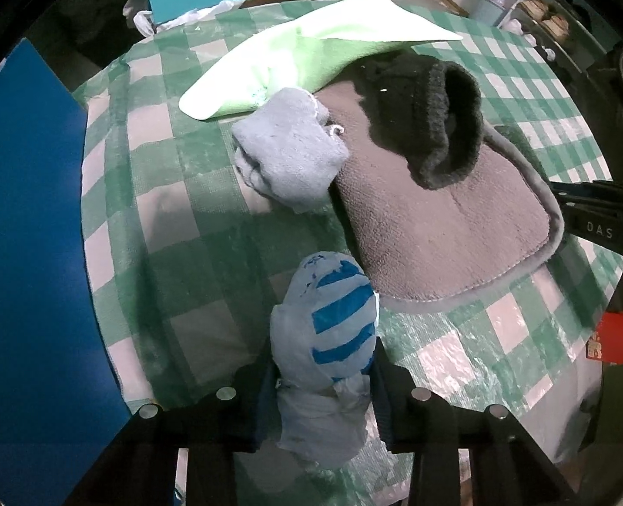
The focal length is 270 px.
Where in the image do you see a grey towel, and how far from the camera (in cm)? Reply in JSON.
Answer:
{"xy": [445, 224], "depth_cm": 10.8}

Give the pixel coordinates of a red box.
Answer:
(615, 337)

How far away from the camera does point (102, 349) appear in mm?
114

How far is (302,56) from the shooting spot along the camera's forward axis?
0.136 meters

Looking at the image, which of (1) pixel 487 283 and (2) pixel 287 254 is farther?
(2) pixel 287 254

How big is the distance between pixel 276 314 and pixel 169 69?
0.653 ft

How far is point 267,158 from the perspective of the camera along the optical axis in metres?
0.108

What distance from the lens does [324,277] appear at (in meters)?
0.095

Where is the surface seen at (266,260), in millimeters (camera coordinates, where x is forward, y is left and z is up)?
(136, 23, -4)

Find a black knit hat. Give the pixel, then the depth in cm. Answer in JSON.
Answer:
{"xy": [445, 125], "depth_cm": 9.2}

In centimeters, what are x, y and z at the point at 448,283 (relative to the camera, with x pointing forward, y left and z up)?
(10.6, -6.0, -1.3)

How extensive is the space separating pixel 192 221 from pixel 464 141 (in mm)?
137

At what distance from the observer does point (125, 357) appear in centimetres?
11.4

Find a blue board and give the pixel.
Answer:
(27,241)

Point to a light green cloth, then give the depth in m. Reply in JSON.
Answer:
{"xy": [305, 54], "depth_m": 0.134}

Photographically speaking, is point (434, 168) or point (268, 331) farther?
point (268, 331)

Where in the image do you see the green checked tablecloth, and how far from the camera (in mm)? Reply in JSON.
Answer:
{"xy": [184, 251], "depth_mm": 126}

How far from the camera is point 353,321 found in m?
0.088

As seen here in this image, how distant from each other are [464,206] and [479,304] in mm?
78

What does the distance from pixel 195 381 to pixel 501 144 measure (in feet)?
0.637

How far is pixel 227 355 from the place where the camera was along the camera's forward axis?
11.8 centimetres

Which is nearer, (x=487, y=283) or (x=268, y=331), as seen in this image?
(x=487, y=283)

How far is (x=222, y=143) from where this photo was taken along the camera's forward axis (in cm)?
14.6
